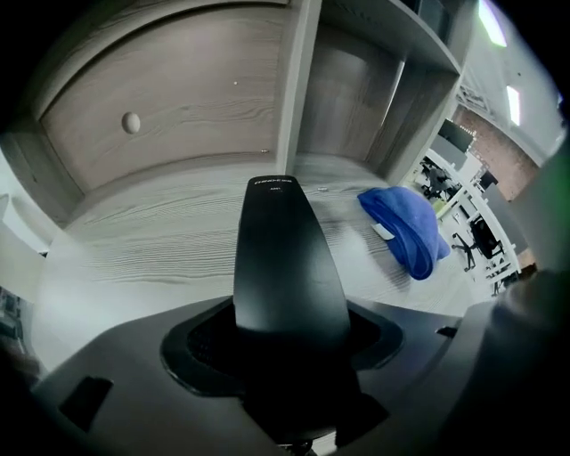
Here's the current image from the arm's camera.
From this vantage point, how far off is the spot at pixel 335,170? 10.1 in
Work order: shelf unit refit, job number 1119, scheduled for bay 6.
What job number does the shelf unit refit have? The shelf unit refit has job number 1119.
Compare the depth of the spot at pixel 378,175 and the spot at pixel 187,293; which is closer to the camera? The spot at pixel 187,293
From this vantage point, how far off is the crumpled blue cloth at 407,229? 4.8 in
Could you check if the point at 287,257 is closer to the camera than 3 in? No
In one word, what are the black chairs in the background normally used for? Sitting
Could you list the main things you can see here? Blue cloth, wooden shelving, black gripper part, office desks, chairs
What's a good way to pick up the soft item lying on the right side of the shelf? Pinch a raised fold and lift
